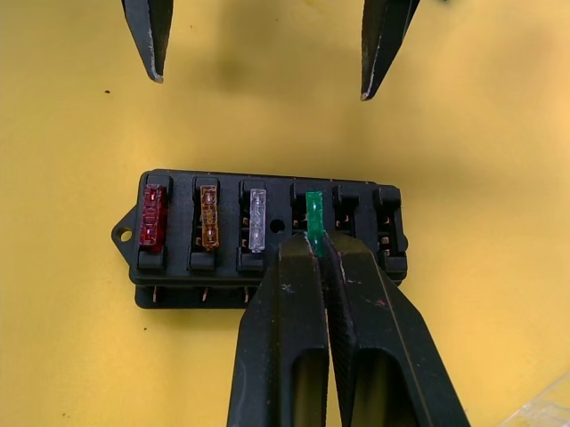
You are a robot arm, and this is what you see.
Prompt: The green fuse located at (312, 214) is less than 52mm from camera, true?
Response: No

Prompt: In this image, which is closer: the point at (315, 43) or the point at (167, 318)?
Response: The point at (167, 318)

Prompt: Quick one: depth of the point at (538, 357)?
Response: 136mm

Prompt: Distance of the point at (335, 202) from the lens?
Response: 120mm

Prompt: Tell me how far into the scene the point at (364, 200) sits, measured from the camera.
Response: 122mm

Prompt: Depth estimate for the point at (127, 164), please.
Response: 128mm

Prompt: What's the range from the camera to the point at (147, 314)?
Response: 115mm

